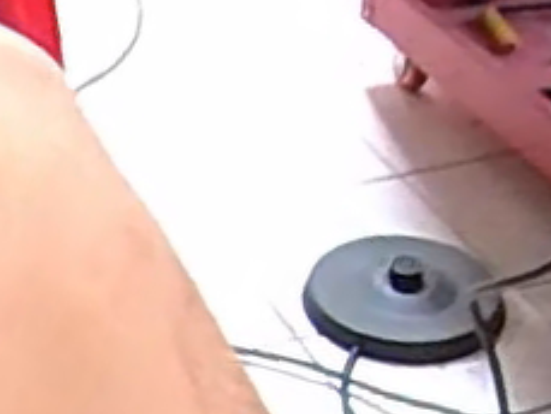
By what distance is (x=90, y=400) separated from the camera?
1.299 feet

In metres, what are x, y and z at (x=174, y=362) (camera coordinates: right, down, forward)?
(-0.030, 0.046, 0.433)

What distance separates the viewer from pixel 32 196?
364 millimetres

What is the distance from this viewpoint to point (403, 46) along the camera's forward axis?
1690mm

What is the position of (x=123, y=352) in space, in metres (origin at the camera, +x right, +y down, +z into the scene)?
(-0.043, 0.041, 0.409)

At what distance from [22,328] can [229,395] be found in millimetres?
118

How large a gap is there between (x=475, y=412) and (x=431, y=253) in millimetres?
208

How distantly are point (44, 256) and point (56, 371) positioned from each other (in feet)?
0.110

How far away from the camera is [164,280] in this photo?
42.7cm

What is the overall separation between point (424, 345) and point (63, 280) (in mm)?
867

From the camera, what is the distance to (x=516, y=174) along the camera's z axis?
5.044 feet

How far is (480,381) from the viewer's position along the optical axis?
116.2cm

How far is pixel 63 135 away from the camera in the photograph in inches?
15.10

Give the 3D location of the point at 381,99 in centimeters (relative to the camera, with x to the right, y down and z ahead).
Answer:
(12.6, -12.7, 173.7)

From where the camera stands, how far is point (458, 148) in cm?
161.8

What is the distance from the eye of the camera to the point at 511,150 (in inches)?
62.09
